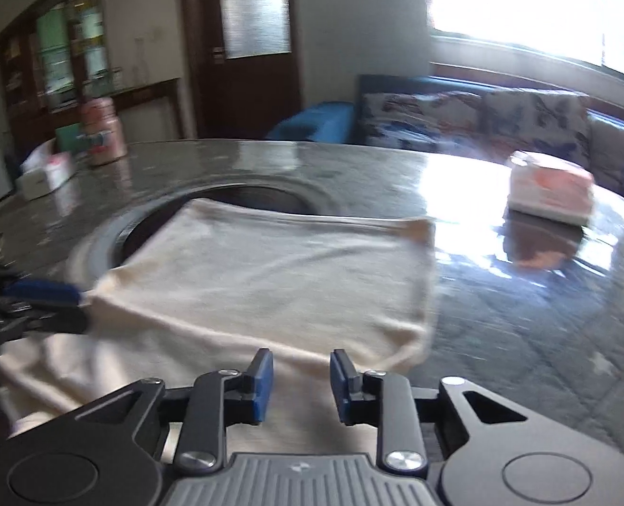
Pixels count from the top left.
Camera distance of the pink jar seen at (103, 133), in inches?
25.4 in.

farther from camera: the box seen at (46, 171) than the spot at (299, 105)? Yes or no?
No.

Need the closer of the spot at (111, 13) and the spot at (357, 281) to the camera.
The spot at (357, 281).

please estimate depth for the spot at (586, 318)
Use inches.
8.7 in.

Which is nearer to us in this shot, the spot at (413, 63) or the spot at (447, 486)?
The spot at (447, 486).

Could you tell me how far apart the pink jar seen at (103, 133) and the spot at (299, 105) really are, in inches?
63.3 in.

